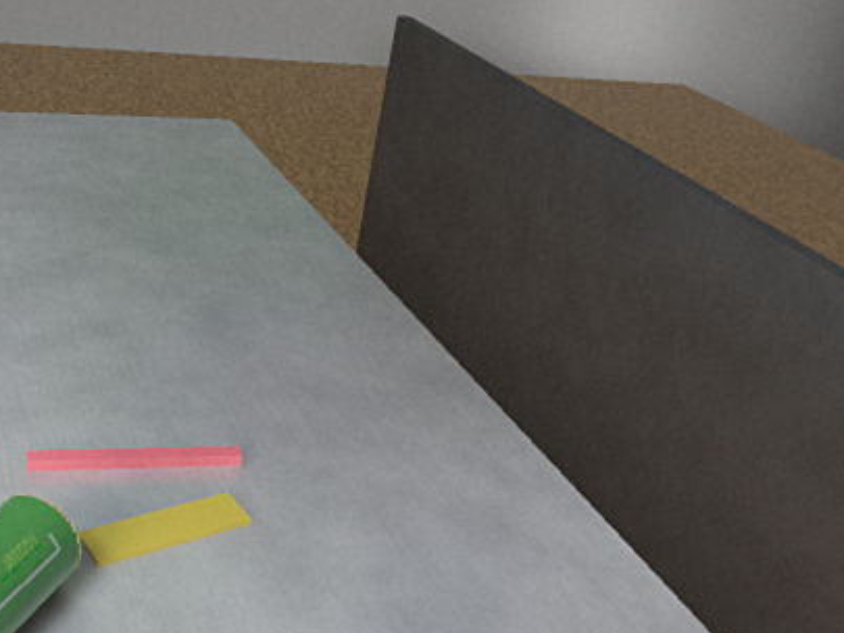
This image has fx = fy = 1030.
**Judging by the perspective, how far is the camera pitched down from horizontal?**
About 26°

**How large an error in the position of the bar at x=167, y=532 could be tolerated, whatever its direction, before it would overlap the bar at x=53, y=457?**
About 3.3 cm

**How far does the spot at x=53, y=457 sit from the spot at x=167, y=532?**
About 9.7 cm

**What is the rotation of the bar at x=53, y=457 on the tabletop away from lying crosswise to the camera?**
About 19°

